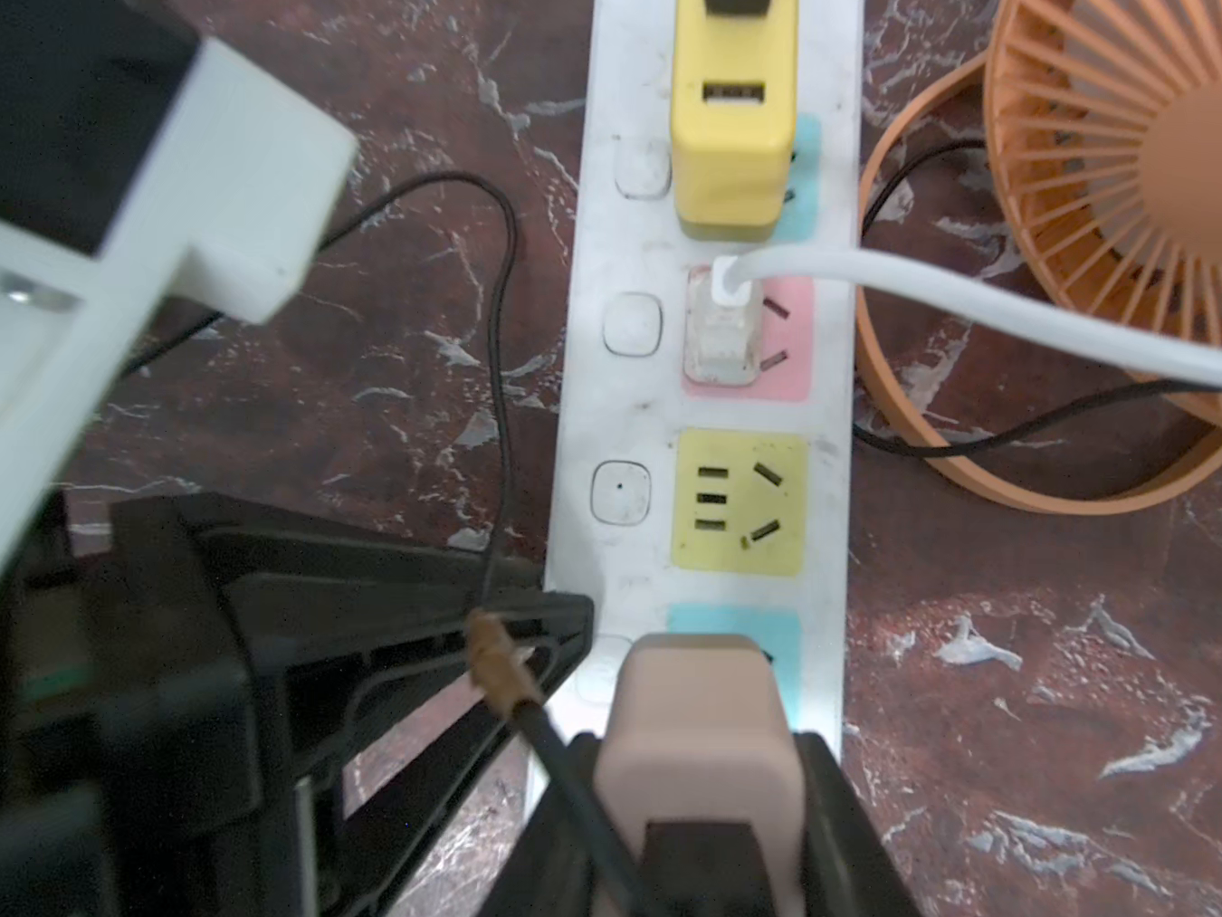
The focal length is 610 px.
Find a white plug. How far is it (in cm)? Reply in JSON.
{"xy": [723, 312], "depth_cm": 16.3}
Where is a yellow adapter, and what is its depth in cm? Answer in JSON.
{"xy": [736, 55], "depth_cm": 12.5}
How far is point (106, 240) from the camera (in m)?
0.073
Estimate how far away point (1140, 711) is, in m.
0.186
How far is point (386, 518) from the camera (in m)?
0.188
